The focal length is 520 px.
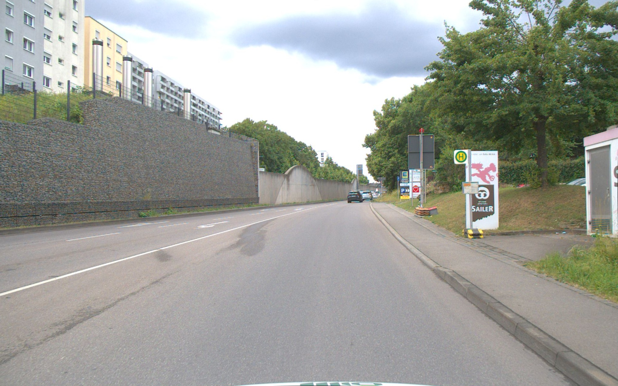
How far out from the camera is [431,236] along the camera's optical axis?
15414 millimetres

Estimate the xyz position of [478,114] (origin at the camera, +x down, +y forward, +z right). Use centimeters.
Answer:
(-250, 1796, 569)

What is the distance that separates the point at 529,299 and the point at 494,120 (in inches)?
477

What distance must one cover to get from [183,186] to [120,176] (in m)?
7.48

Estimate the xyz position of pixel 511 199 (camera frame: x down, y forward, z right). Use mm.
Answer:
(320, 18735, 7127)

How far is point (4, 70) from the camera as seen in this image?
51.4 meters

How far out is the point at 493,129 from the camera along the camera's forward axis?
18.6m

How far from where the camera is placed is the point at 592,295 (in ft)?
21.9

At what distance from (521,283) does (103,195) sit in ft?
72.8

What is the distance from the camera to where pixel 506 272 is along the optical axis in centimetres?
850

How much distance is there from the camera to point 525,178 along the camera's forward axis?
19556mm

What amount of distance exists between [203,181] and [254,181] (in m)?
11.7

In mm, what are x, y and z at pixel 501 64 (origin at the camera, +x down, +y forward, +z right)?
(-4091, 17771, 6428)

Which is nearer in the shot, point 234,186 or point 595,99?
point 595,99

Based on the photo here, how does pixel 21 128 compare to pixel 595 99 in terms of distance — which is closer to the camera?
pixel 595 99

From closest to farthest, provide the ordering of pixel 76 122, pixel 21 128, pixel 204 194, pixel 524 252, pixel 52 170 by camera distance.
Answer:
pixel 524 252, pixel 21 128, pixel 52 170, pixel 76 122, pixel 204 194

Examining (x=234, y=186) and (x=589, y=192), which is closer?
(x=589, y=192)

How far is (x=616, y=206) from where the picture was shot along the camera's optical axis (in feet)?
43.6

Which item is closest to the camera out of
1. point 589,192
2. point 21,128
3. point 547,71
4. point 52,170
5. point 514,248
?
point 514,248

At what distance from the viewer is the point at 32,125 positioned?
21.4 m

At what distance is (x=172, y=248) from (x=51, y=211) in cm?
1044

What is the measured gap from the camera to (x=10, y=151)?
19564mm

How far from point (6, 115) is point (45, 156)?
8.16 ft
